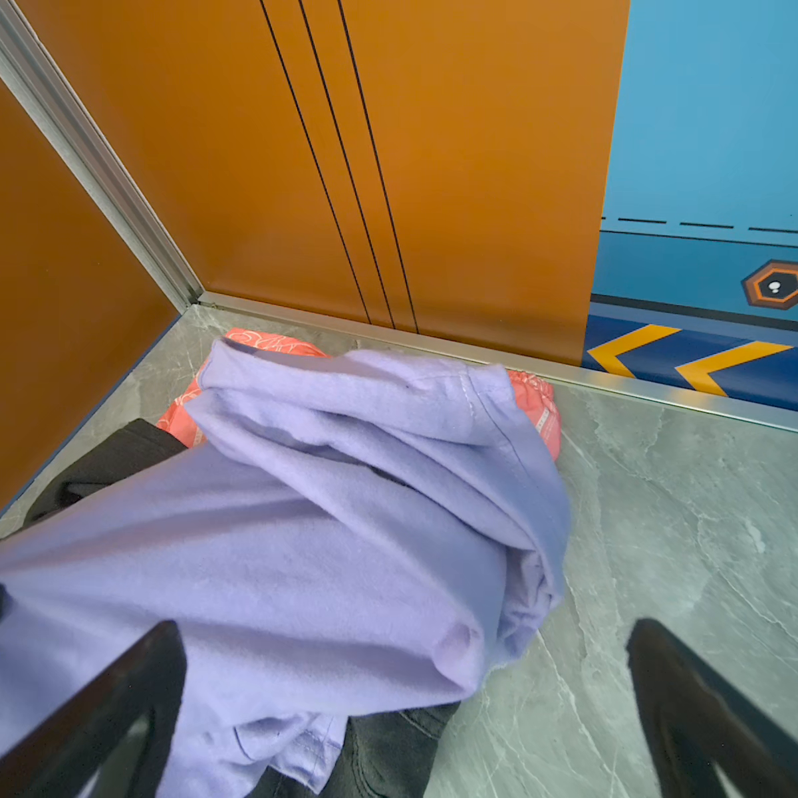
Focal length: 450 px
The way the salmon-pink printed cloth at (534, 392) must go, vertically in the frame, to land at the dark grey garment at (392, 741) is down.
Carrying the dark grey garment at (392, 741) to the salmon-pink printed cloth at (534, 392) means a horizontal move to the right in the frame.
toward the dark grey garment at (392, 741), the camera-relative depth direction for the salmon-pink printed cloth at (534, 392): closer
